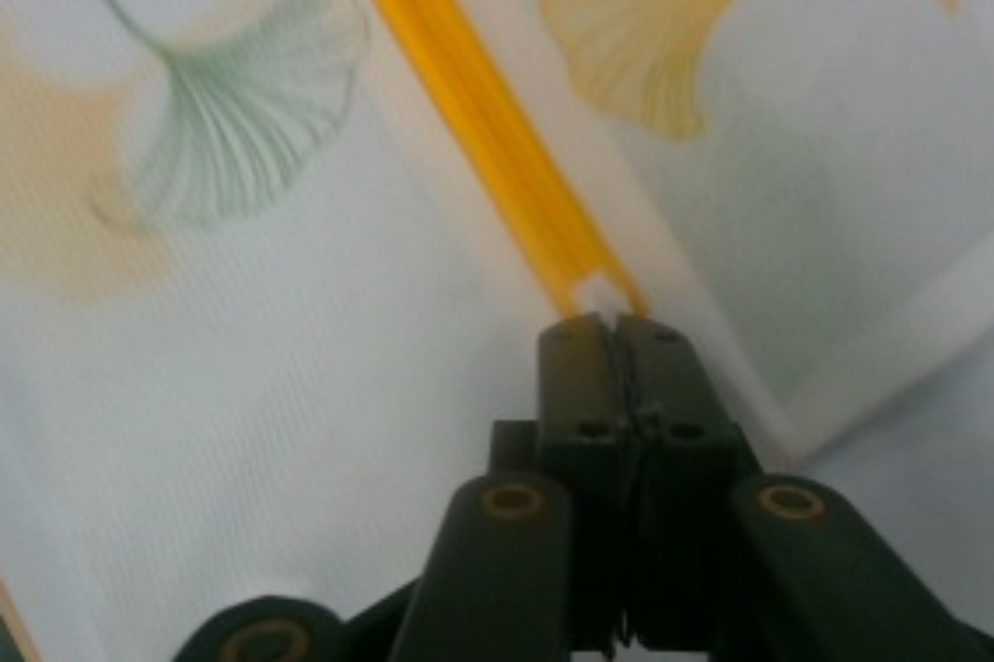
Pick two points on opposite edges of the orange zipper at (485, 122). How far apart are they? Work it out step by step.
Actual size ≈ 1.2 cm
Edge pixels: (460, 139), (520, 101)
Size in pixels = √((520 − 460)² + (139 − 101)²) = 71 px
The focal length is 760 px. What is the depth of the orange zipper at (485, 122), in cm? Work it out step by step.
Depth = focal length × actual size / size in pixels = 760 × 1.2 / 71 = 12.8 cm
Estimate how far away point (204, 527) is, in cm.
14.2
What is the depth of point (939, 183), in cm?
12.6
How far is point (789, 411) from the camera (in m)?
0.129
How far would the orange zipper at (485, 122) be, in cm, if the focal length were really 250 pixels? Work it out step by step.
Depth = focal length × actual size / size in pixels = 250 × 1.2 / 71 = 4.2 cm
